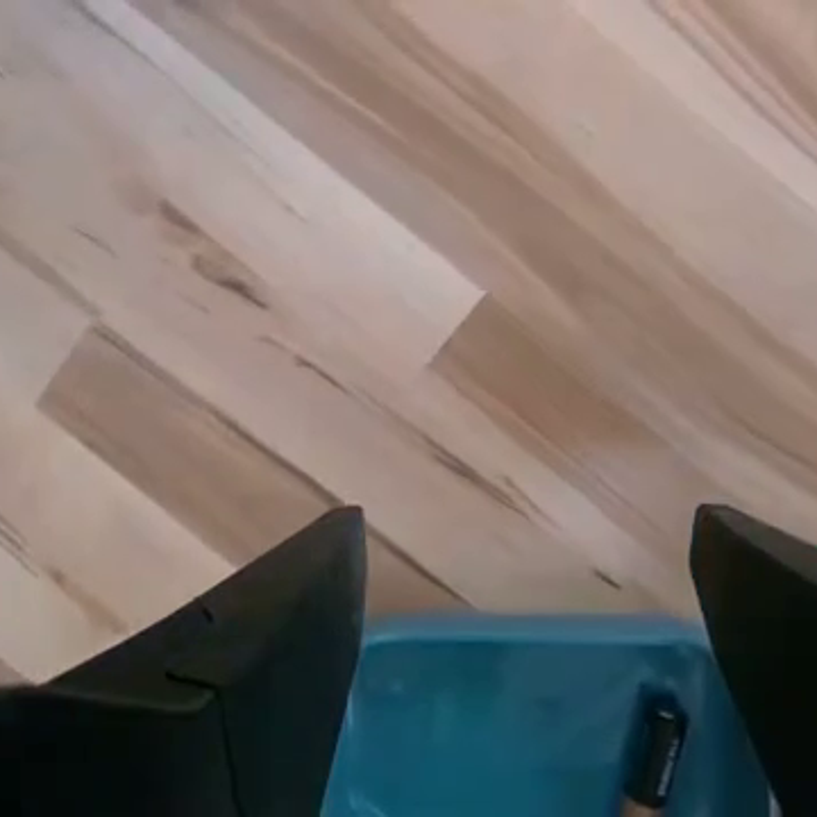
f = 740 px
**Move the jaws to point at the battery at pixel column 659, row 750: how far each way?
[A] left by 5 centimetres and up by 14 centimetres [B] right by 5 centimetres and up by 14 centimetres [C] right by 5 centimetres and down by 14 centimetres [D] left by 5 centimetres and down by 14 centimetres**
C

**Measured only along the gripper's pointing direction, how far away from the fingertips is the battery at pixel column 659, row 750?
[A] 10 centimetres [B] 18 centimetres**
A

